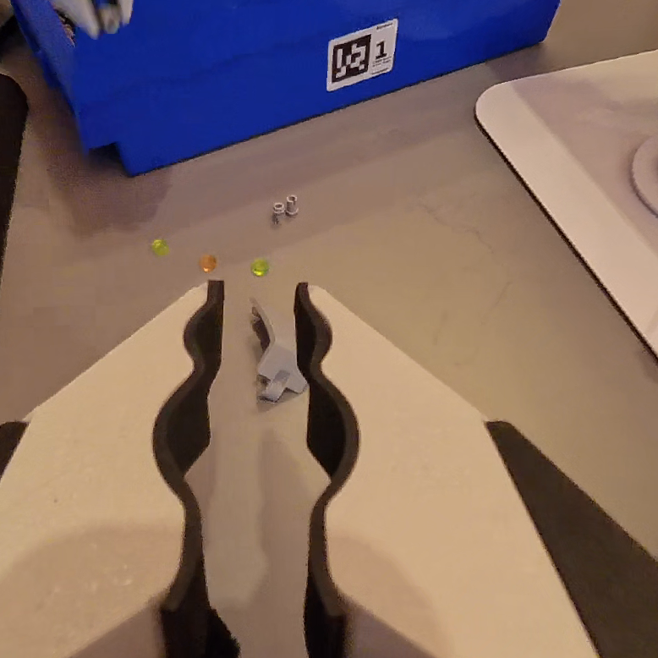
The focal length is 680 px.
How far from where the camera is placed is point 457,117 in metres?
0.387

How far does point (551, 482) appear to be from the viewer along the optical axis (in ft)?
0.287

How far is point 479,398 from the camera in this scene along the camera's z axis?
27.4 centimetres

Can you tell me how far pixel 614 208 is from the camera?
0.339 m

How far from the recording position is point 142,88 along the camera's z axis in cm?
31.2

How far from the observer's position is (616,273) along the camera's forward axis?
313 mm

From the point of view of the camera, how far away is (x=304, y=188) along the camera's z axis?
1.147 feet

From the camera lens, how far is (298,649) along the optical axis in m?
0.213
